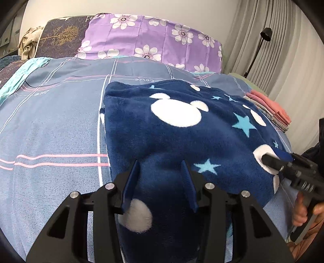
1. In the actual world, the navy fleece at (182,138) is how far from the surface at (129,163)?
Around 61 mm, point to point.
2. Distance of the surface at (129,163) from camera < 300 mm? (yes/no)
yes
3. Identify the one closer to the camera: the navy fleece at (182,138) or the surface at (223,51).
The navy fleece at (182,138) is nearer the lens.
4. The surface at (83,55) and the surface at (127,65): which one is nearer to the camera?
The surface at (127,65) is closer.
